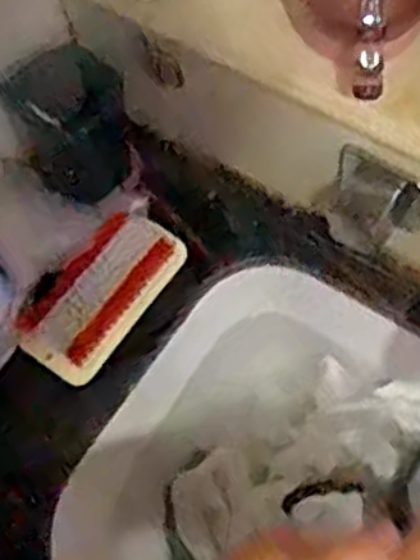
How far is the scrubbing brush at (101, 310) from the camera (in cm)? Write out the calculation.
Opposite edges: (155, 222), (40, 365)
Physical span across the line of sight ≈ 13.7 cm
Span in pixels = √((155 − 40)² + (365 − 222)²) = 184 px
Focal length ≈ 820 px
Distance = focal length × physical span ÷ span in pixels = 820 × 13.7 ÷ 184 = 61.1 cm
